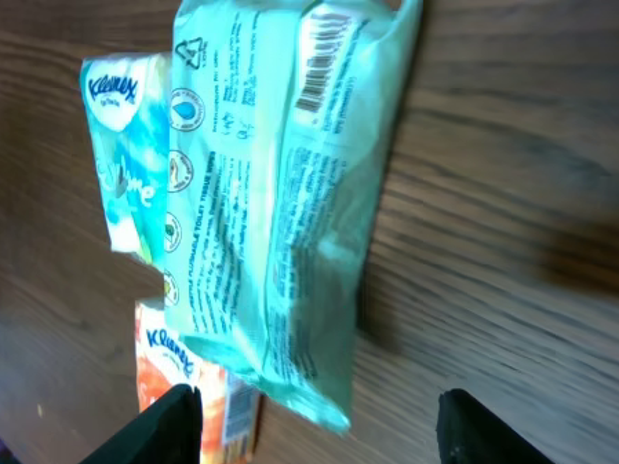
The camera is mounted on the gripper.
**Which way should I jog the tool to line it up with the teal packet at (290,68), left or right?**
Left

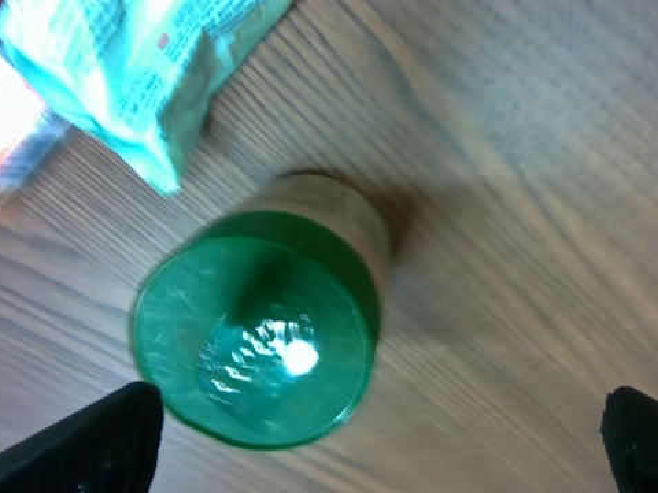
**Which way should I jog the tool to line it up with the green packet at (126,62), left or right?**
Left

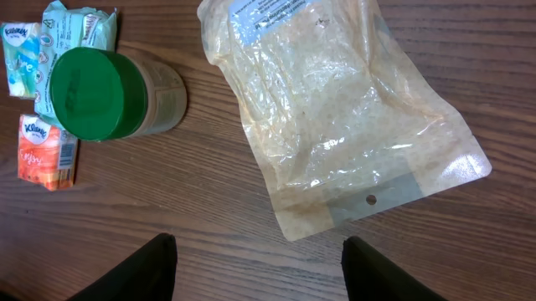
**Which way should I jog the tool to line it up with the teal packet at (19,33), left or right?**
Left

